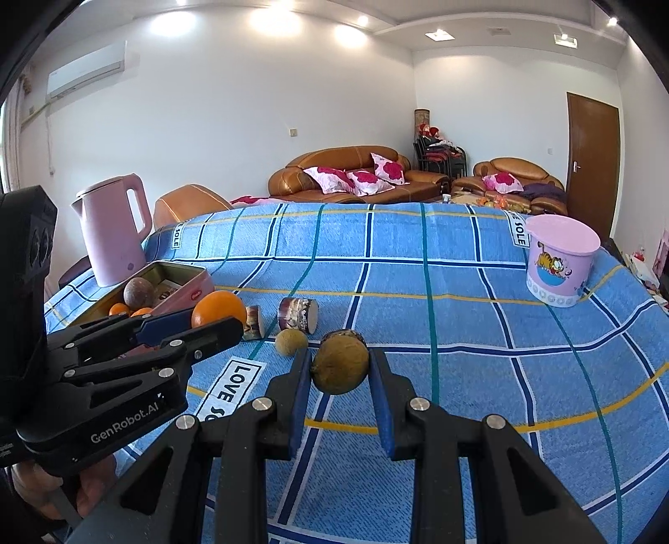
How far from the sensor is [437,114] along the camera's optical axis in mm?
3295

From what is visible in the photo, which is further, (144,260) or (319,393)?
(144,260)

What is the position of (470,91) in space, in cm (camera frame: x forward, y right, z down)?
(269.8, 206.8, -304.6)

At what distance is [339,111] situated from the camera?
104.47 inches

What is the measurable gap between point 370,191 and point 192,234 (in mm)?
2171

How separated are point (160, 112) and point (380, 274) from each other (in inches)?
97.11

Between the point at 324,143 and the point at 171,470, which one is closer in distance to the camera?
the point at 171,470

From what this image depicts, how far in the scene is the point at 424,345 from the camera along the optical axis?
8.20 inches

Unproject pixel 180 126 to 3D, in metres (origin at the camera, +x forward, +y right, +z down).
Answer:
(1.629, -1.392, -1.438)

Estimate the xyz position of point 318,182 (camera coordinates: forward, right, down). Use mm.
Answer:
(2244, -175, -982)

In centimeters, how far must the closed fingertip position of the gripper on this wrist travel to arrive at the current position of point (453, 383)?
10.2

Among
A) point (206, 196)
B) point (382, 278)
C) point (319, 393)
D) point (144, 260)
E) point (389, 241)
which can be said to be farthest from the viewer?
point (206, 196)

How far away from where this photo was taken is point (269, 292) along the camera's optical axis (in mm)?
309

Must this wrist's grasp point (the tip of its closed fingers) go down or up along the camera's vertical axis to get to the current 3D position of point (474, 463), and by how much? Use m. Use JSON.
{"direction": "down", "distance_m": 0.019}

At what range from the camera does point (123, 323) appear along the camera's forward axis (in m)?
0.123

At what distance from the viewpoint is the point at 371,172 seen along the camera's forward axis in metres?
2.760

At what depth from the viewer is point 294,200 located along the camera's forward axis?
2082 mm

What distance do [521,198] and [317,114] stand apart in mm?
2544

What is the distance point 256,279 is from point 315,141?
283.3 centimetres

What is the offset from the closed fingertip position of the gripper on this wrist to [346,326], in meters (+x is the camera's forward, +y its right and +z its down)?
(0.114, 0.008, 0.000)

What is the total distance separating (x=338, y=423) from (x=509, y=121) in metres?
4.291

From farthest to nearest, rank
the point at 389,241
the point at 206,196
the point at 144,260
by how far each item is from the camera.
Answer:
the point at 206,196
the point at 144,260
the point at 389,241

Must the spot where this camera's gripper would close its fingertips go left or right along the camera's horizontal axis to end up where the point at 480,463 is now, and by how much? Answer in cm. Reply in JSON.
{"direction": "right", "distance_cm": 4.2}

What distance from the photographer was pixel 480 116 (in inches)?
110.86

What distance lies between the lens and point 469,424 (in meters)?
0.069

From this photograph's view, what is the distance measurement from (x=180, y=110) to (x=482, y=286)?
2568 millimetres
